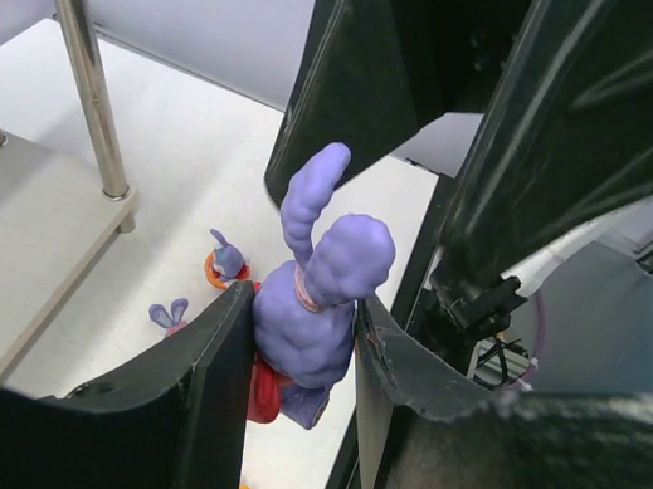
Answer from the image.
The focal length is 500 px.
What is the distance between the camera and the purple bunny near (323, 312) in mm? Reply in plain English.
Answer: The estimated depth of the purple bunny near (323, 312) from the camera is 122 mm.
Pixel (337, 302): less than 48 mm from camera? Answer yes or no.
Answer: no
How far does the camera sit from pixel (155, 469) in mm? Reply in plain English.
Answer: The range from the camera to pixel (155, 469) is 61 mm.
